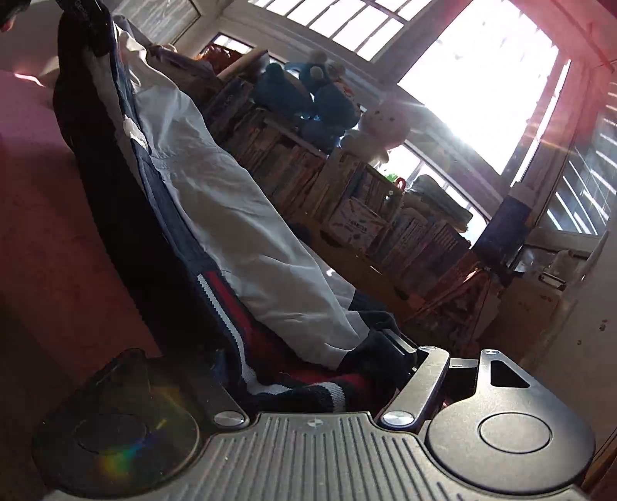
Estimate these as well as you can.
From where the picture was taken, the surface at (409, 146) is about 34.2 inches away.
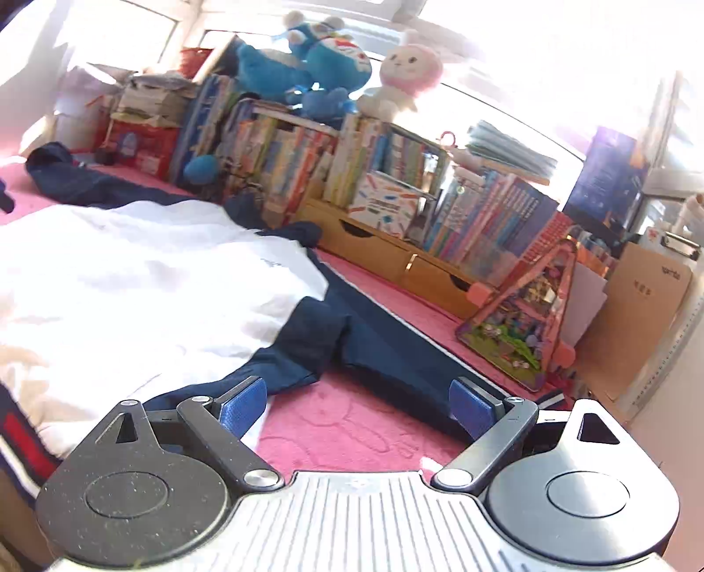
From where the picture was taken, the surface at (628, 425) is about 13.9 inches away.
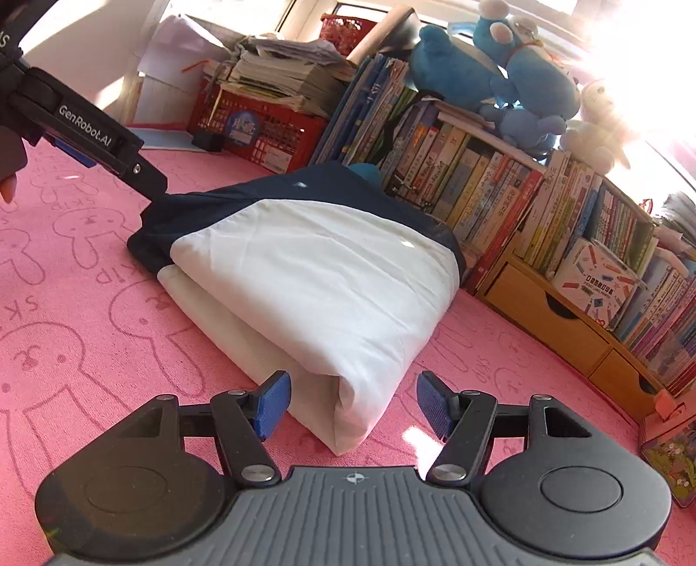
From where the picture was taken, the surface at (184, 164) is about 16.8 inches away.
